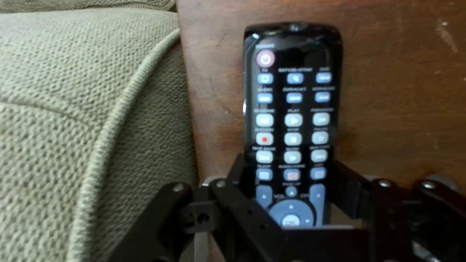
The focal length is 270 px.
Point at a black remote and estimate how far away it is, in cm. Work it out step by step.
Position in the image: (293, 50)
Endpoints: (245, 125), (336, 125)
Apparent size = 336 - 245 = 91 px
Real size ~ 4.7 cm
Depth = focal length * real size / apparent size = 270 * 4.7 / 91 = 13.9 cm
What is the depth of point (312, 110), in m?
0.133
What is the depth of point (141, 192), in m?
0.155
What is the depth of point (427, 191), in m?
0.114
